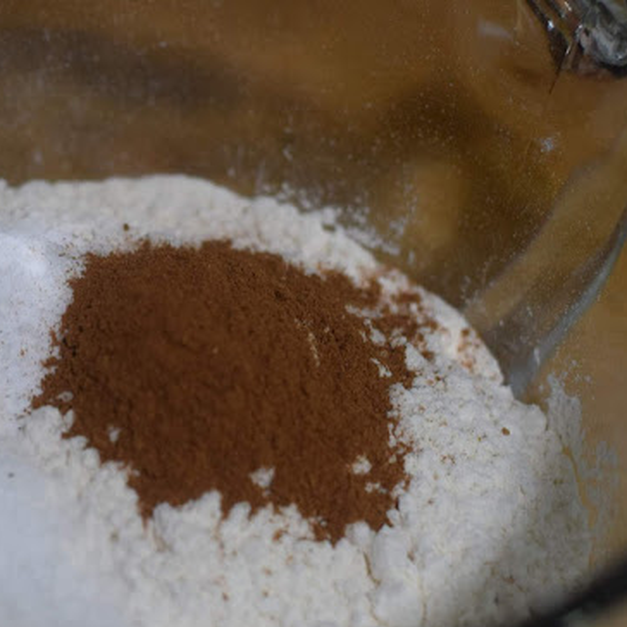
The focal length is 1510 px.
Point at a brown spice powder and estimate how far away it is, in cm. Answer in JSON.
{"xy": [236, 379], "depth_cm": 22.7}
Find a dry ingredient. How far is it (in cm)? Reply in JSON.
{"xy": [28, 500], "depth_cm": 22.3}
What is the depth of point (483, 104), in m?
0.273
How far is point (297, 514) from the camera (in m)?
0.226
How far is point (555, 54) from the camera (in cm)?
26.2
